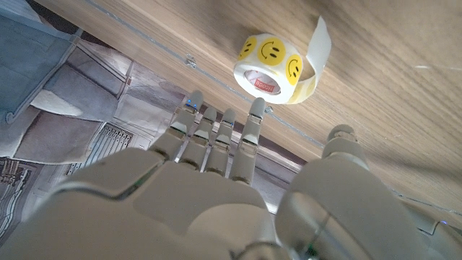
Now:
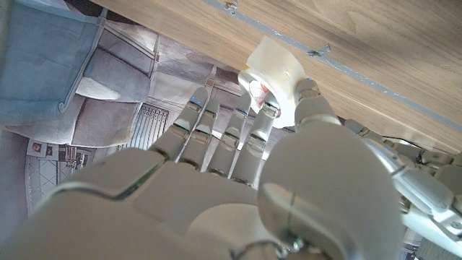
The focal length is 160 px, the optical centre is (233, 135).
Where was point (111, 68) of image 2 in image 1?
[77, 85]
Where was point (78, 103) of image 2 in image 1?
[30, 115]
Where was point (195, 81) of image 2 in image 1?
[165, 109]
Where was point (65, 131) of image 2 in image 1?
[8, 142]
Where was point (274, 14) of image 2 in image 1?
[225, 77]
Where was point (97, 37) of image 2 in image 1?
[67, 54]
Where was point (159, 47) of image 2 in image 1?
[133, 72]
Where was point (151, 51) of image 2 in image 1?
[124, 75]
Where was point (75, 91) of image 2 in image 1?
[30, 102]
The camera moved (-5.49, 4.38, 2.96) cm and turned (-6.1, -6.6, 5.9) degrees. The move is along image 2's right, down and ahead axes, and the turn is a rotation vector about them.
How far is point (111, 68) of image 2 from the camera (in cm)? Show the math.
Same point in image 1: (77, 85)
Lens distortion: small, but non-square pixels can throw off triangulation
Depth ≈ 49.6 cm
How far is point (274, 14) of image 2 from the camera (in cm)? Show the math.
Same point in image 1: (225, 77)
Lens distortion: small, but non-square pixels can throw off triangulation
Depth ≈ 24.1 cm
